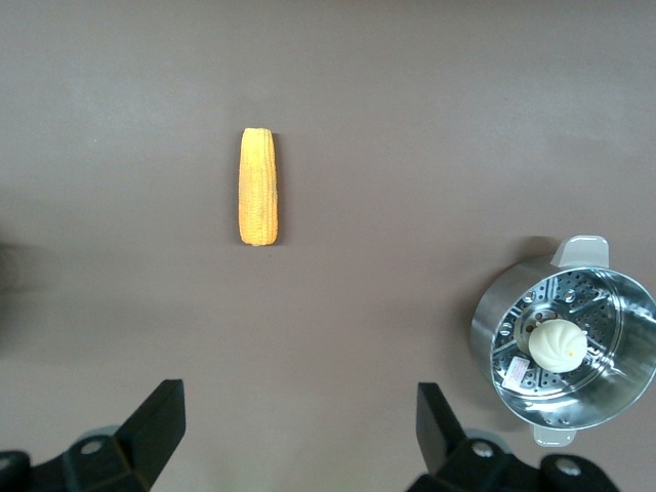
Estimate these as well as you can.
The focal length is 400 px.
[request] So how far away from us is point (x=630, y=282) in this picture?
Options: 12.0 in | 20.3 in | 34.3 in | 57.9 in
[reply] 20.3 in
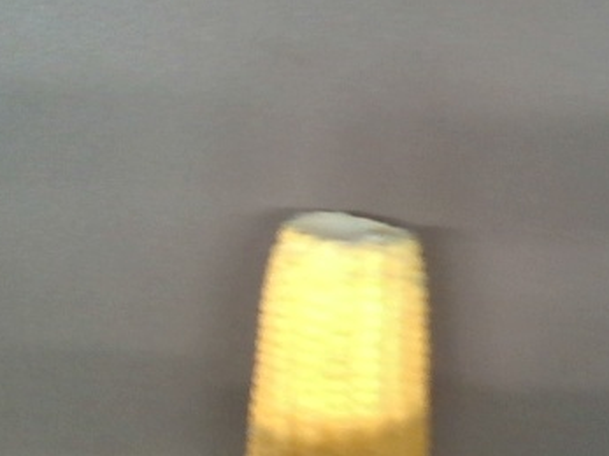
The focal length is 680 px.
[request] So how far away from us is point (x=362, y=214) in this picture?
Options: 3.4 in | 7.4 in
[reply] 7.4 in
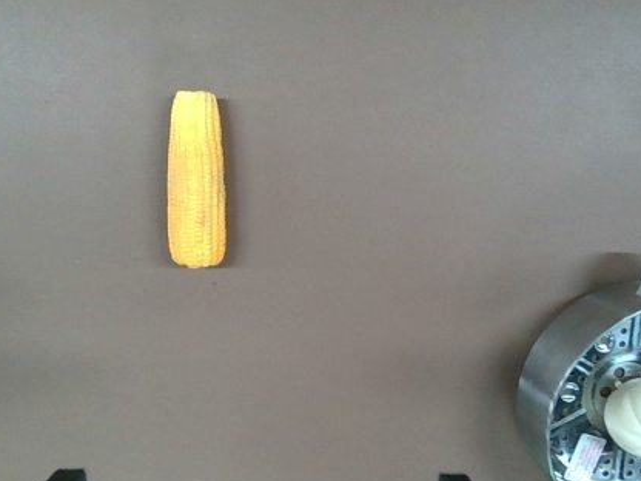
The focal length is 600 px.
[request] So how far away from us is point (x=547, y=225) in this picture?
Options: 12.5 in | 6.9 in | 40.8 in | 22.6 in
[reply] 22.6 in
